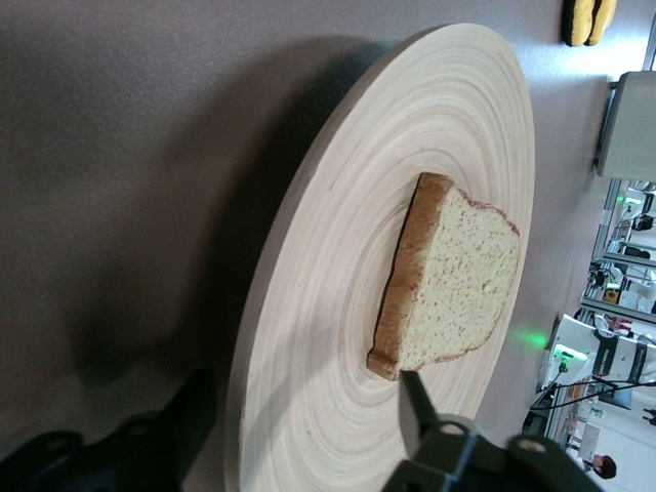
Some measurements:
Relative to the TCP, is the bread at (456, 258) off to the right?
Yep.
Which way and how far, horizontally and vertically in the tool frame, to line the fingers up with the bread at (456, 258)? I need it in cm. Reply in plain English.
To line the gripper up with the bread at (456, 258) in its own frame, it should move 8.8 cm right and 5.0 cm up.
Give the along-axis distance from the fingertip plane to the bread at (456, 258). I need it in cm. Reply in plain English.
The fingertips would draw level with the bread at (456, 258) after a forward move of 8.6 cm.
